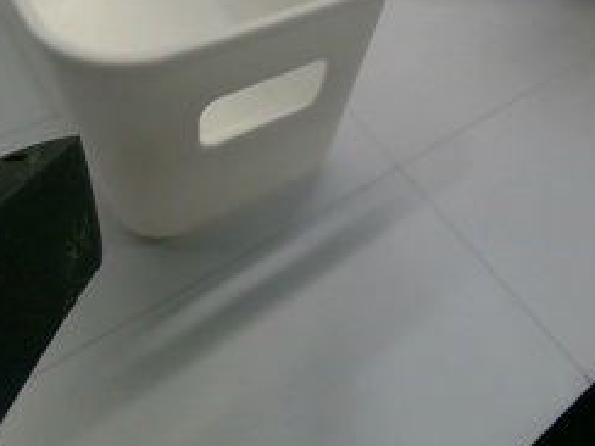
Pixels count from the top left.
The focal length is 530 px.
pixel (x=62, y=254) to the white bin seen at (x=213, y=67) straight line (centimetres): 6
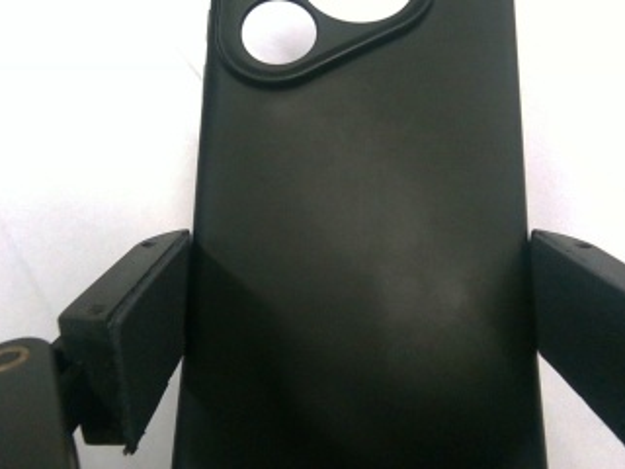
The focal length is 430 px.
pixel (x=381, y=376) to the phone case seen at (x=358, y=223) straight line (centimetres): 3
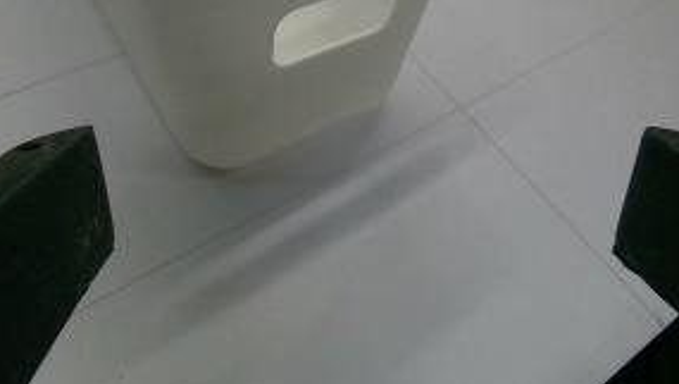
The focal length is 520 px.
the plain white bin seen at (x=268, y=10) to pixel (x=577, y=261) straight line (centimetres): 14
